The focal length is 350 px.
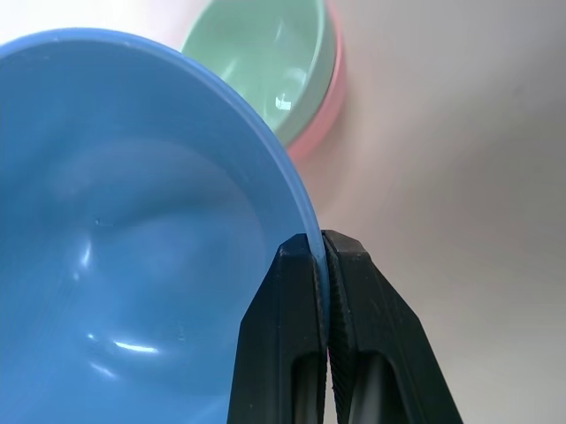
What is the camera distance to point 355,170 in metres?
0.236

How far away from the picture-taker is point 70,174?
5.18 inches

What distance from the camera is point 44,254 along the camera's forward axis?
0.457 feet

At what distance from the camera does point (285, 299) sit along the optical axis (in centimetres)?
6.8

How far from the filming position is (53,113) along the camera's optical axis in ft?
0.361

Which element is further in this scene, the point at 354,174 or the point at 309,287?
the point at 354,174

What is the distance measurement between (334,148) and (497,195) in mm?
103

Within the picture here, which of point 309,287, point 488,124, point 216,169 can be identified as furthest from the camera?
point 488,124

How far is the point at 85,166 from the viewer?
13.1cm

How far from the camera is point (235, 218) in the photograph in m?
0.127

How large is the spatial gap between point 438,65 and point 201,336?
0.210 meters

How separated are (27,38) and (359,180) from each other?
7.48 inches

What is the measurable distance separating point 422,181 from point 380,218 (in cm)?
3.5

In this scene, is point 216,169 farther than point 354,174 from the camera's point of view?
No

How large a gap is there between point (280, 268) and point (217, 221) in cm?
6.1

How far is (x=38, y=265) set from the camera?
0.456 ft

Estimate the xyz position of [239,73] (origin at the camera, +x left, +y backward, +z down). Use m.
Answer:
(0.035, -0.277, -0.112)

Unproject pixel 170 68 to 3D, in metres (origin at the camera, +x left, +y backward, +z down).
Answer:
(0.026, -0.079, -0.033)

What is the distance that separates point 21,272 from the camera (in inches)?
5.37

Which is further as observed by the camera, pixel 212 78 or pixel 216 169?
pixel 216 169

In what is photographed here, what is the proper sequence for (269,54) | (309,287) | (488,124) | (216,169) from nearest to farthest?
(309,287), (216,169), (488,124), (269,54)

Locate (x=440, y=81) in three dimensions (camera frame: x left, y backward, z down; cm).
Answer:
(-9.9, -21.7, -8.3)
